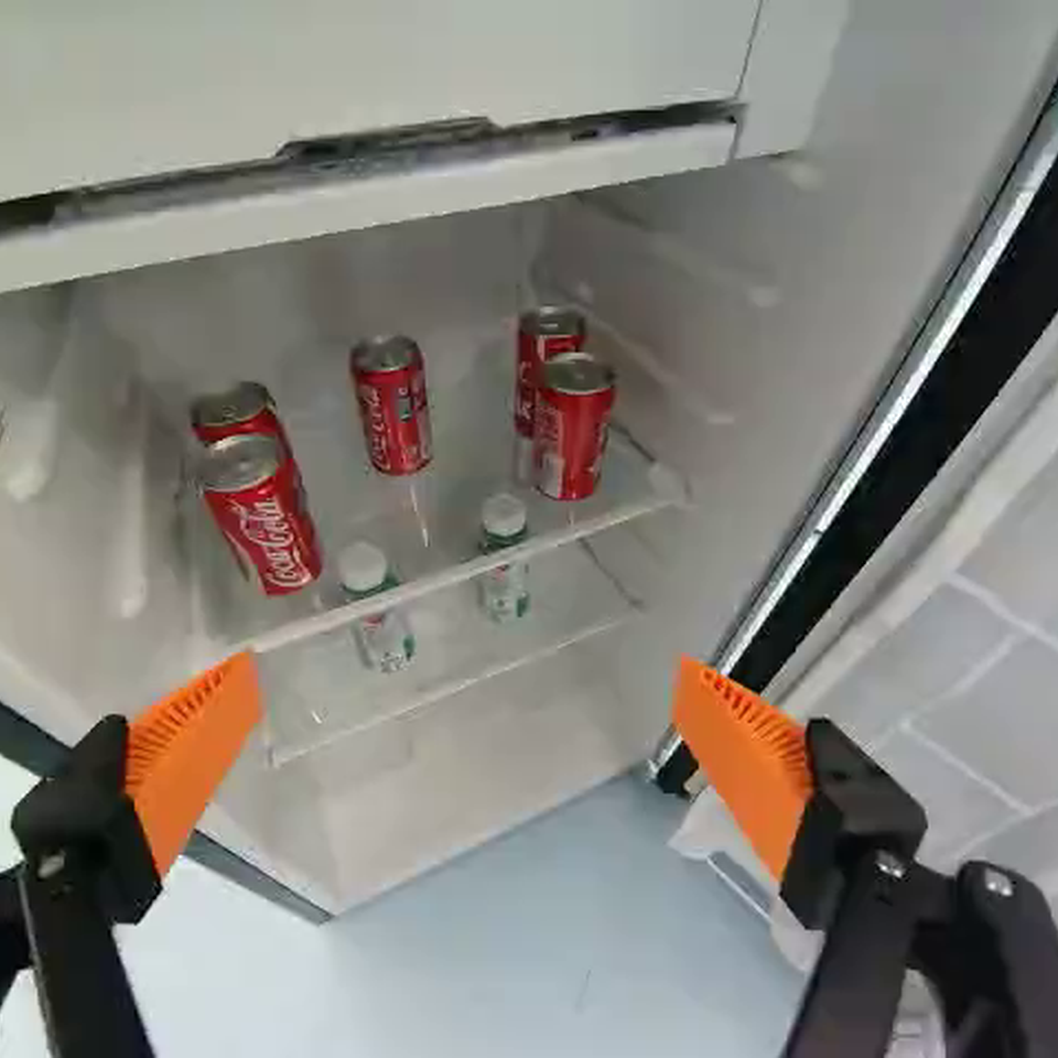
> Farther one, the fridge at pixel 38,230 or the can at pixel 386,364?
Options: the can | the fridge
the can
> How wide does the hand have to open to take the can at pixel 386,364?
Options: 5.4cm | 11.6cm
5.4cm
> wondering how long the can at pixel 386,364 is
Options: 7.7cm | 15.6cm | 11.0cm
11.0cm
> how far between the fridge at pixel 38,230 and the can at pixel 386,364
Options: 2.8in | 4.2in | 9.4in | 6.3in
9.4in
